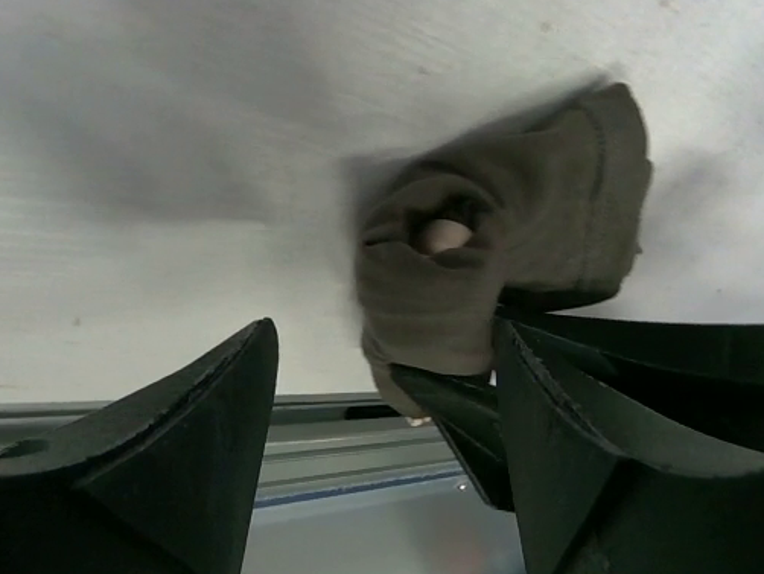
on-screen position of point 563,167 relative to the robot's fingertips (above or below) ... above
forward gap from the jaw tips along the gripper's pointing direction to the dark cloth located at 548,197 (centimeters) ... 4.5
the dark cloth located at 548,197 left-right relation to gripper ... right
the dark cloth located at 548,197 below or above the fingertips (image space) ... above
